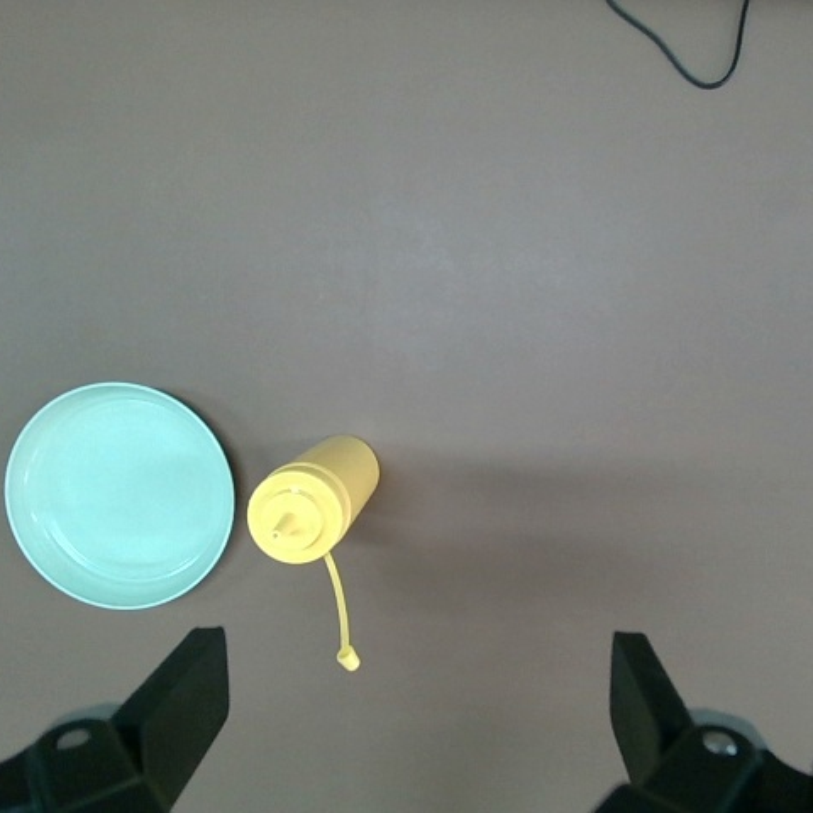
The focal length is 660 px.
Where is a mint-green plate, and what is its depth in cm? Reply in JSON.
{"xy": [119, 497], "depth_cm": 57.7}
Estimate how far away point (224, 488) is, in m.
0.567
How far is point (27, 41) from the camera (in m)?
0.553
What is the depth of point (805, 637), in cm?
59.0
